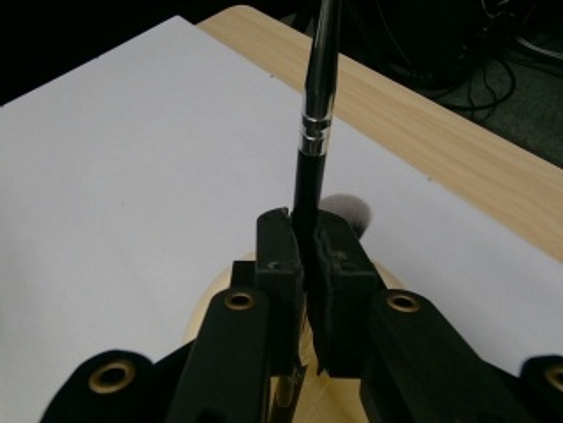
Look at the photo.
Which object has the greater depth, the surface at (104, 178) or the surface at (336, 369)?
surface at (104, 178)
Am I right that the surface at (208, 208) is closer to the camera than the surface at (322, 74), or not? Write 1 for yes and 0 for no.
0
Determine whether the surface at (48, 157) or the surface at (430, 330) is closer to the camera.
surface at (430, 330)
Give me the range from the camera to the surface at (365, 41). Answer in cm.
129.0
How far do you reckon the surface at (336, 369) is from the surface at (430, 330)? Answer in cm.
2.3
